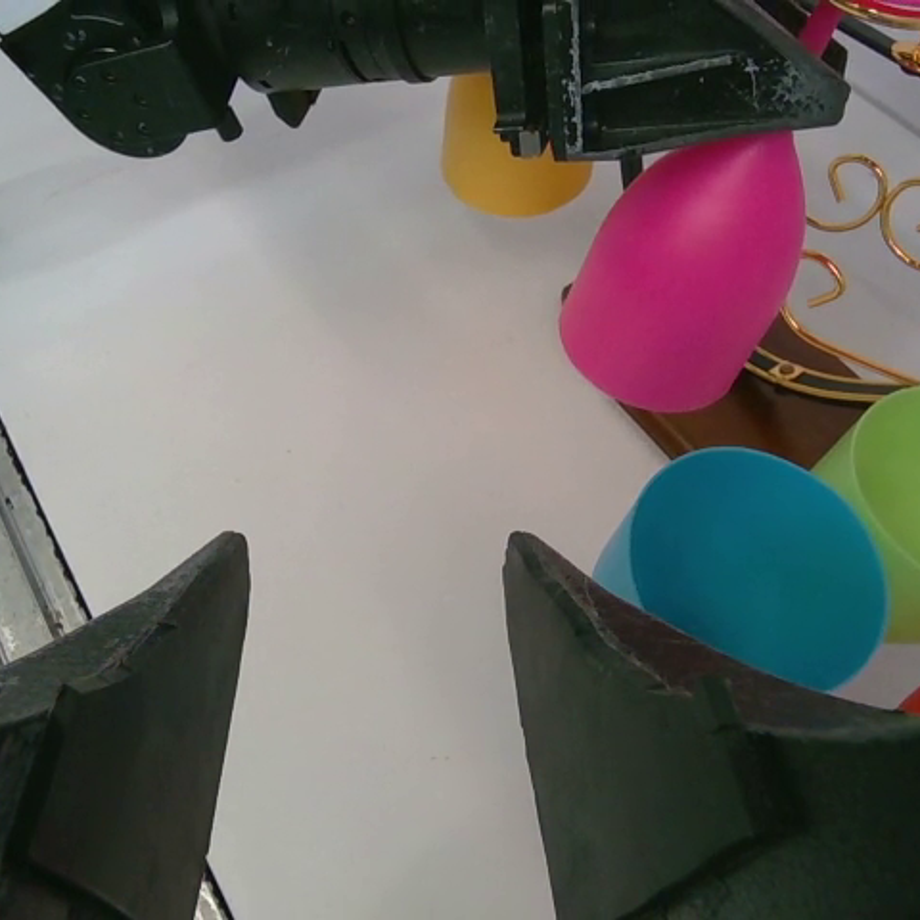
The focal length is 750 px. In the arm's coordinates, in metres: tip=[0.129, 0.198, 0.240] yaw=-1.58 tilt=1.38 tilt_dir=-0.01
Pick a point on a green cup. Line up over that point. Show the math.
Green cup: pixel (911, 464)
Where the gripper would land: (369, 727)
Gap right in the picture ~ 0.206 m
Gap up in the picture ~ 0.076 m
Picture right, in the arm's axes = (cos(yaw), sin(yaw)) = (cos(-1.58), sin(-1.58)) = (-0.009, -1.000)
Picture up, in the arm's axes = (-sin(yaw), cos(yaw)) = (1.000, -0.009)
Move = gap right * picture right + gap up * picture up = 0.206 * (-0.009, -1.000) + 0.076 * (1.000, -0.009) = (0.074, -0.207) m
Target = tip + move = (0.129, 0.198) + (0.074, -0.207) = (0.203, -0.009) m
Distance to move = sqrt(0.074**2 + (-0.207)**2) = 0.220 m
Lined up before moving (within 0.02 m)? 0.220 >= 0.02, so no
